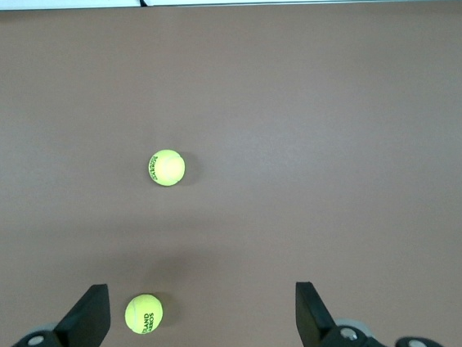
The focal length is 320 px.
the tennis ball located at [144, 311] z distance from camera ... 22 in.
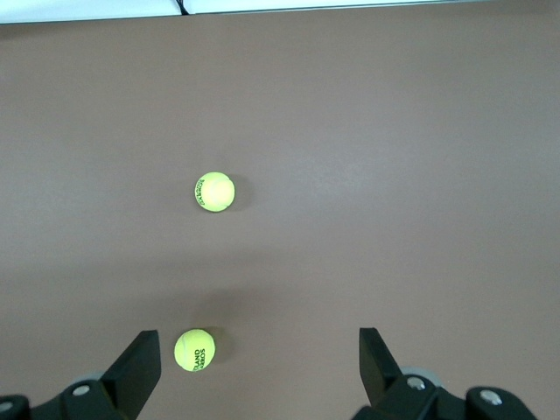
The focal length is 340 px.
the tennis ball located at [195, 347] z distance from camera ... 22 in.
